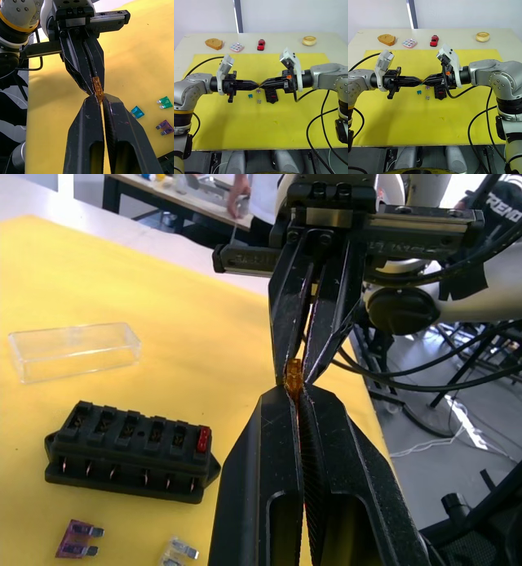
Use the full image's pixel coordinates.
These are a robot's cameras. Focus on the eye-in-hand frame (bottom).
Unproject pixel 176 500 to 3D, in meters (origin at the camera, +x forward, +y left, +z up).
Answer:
(0.204, 0.055, -0.085)

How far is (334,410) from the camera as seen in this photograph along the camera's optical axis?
0.08m

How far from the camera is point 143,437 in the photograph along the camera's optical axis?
0.20 meters

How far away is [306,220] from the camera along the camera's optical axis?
0.462 ft

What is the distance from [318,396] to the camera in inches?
3.30

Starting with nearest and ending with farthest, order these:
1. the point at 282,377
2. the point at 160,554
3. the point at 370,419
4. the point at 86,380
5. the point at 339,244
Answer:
the point at 282,377 → the point at 339,244 → the point at 160,554 → the point at 86,380 → the point at 370,419

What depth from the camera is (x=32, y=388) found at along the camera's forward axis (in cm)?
23.9

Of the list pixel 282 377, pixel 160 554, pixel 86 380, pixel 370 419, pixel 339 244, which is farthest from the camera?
pixel 370 419

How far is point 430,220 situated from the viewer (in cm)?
13.3

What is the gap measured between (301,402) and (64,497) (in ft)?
0.58

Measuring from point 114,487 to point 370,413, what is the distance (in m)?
0.27

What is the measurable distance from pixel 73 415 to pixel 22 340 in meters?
0.11

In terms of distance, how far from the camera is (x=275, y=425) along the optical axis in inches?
2.81

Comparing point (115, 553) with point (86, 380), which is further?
point (86, 380)

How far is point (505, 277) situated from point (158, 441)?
0.32m

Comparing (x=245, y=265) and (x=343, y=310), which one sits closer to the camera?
(x=343, y=310)

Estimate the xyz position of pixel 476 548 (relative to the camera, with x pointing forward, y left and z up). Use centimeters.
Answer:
(55.0, -37.0, -31.2)

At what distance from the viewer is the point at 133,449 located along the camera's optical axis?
7.54 inches

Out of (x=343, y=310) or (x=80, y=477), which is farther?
(x=80, y=477)

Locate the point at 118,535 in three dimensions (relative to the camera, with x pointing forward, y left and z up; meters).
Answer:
(0.181, 0.082, -0.095)

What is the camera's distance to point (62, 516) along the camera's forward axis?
0.584 ft

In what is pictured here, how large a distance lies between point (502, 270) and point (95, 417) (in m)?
0.35

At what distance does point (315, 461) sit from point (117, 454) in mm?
159
